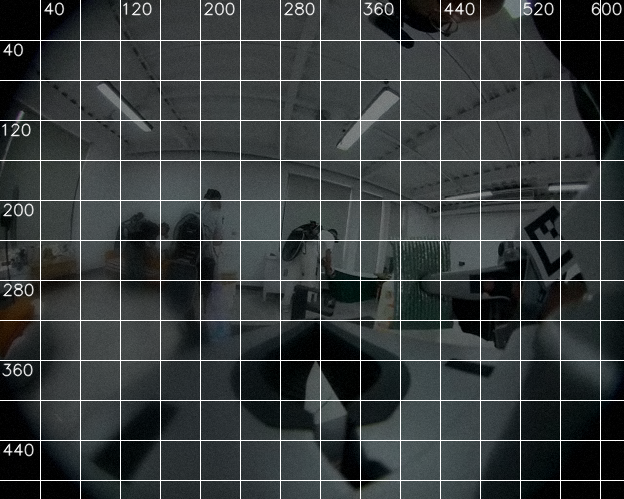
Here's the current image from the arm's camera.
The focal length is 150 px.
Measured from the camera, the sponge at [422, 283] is 0.17 m away.
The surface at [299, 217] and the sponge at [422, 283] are 3.04 m apart.
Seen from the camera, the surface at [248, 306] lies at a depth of 2.06 m.
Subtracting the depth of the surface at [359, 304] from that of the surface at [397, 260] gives -2.47 m.
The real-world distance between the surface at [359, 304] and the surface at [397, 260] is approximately 2.79 m.
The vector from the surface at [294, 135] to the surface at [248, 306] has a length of 2.94 m.
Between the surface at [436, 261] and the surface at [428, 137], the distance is 2.58 m.
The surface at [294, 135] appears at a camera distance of 2.18 m.
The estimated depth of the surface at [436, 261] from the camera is 0.16 m.
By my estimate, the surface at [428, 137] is 1.50 m from the camera.
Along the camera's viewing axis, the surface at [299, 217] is 3.09 m out.
